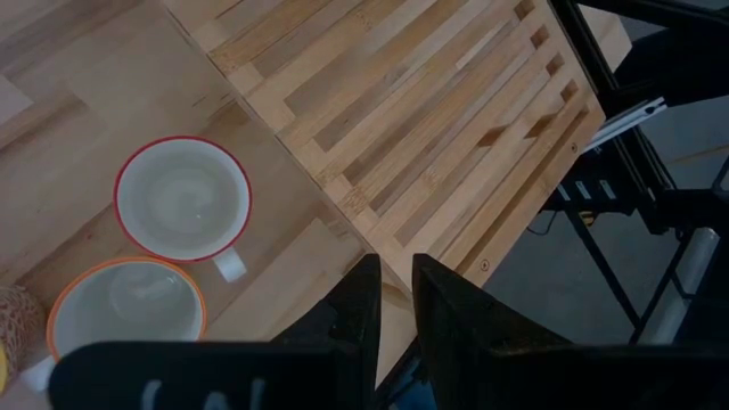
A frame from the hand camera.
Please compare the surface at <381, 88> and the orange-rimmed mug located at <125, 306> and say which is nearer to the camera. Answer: the surface at <381, 88>
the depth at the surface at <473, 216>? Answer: 27.5 cm
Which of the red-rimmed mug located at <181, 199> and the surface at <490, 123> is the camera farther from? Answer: the red-rimmed mug located at <181, 199>
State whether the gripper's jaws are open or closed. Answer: The gripper's jaws are slightly open.
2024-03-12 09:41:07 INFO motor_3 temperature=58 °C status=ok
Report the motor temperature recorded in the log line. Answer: The motor temperature is 58 °C.
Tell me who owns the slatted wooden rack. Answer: Can't tell from the photo.
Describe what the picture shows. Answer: A dark gripper is held above a wooden surface with two white mugs with coloured rims and a slatted wooden rack.
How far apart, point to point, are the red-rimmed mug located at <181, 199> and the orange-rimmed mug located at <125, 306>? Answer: 10.2 cm
